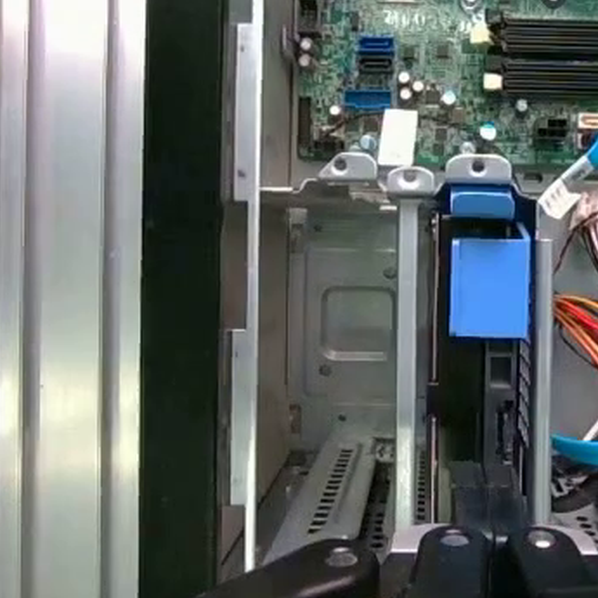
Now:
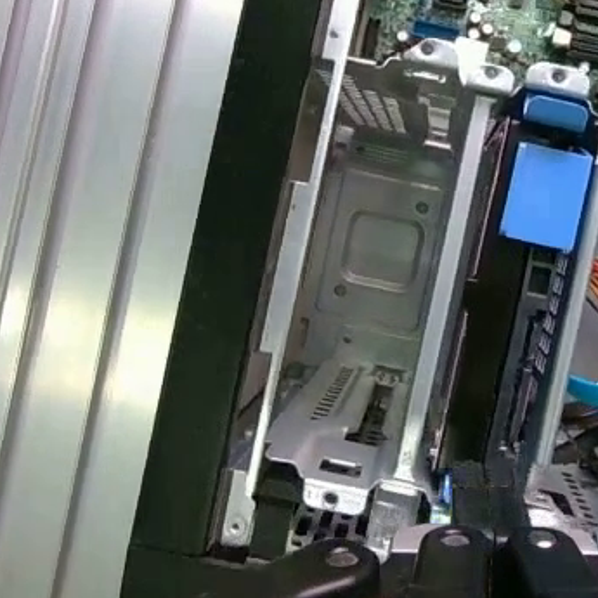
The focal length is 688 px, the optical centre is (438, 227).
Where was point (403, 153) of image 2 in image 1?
[360, 222]
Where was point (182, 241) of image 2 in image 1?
hidden
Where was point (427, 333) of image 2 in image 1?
[398, 446]
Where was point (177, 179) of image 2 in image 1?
hidden
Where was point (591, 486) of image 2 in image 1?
out of view
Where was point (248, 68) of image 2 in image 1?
[160, 229]
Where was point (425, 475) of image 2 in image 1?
hidden
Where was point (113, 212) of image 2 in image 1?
[86, 336]
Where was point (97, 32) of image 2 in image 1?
[34, 160]
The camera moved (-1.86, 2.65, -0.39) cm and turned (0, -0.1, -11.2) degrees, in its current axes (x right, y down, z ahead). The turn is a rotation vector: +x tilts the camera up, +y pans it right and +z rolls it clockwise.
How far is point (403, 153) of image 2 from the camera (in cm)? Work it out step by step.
Match in image 1: (360, 222)
Lens distortion: small
Corrected for the turn = (360, 222) rotated by (0, 0.1, 11.2) degrees = (364, 207)
Parallax in y = 207 - 153 = 54 px
Pixels from centre = 207 - 227 = -20 px
Depth = (focal length · move down - pixels from centre · move ahead) / parallax = (688 · 2.65 - (-20) · (-0.39)) / 54 = (1823.2 - 7.8) / 54 = 1815.4 / 54 = 33.6 cm
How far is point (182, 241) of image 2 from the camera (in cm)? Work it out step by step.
Match in image 1: hidden, so can't triangulate
Depth ≈ 34.4 cm
